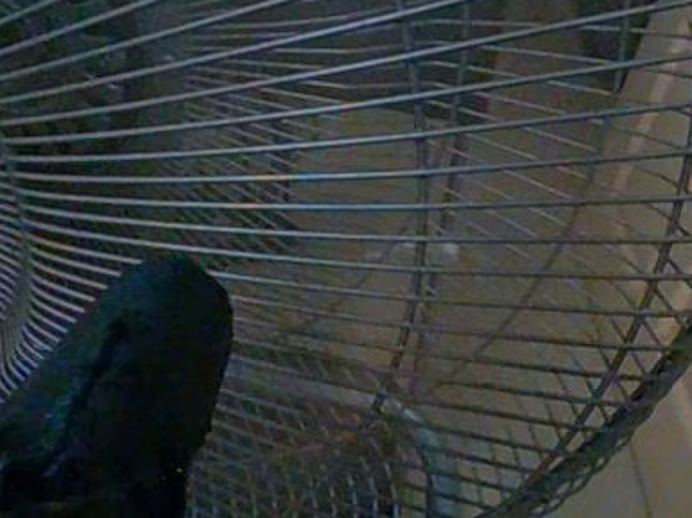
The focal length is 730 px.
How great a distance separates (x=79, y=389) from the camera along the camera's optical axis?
0.067 m

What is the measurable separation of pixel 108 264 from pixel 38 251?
0.018 metres

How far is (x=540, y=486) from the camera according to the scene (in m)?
0.167

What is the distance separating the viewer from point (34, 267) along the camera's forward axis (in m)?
0.189

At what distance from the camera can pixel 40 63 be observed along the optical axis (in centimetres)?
15.6

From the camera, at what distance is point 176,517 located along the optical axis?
82 mm

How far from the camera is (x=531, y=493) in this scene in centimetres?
17.1

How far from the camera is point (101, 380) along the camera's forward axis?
6.9 centimetres

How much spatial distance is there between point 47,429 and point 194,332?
28 millimetres

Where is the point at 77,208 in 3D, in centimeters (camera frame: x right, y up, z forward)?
(-6.3, 1.2, 17.8)

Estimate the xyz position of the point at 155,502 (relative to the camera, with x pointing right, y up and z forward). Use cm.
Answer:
(-1.9, -2.4, 7.5)

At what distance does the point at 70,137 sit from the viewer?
0.162 m

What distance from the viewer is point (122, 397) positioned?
0.230 feet

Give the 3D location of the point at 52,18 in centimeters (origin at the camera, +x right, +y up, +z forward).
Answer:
(-5.8, 4.8, 14.9)
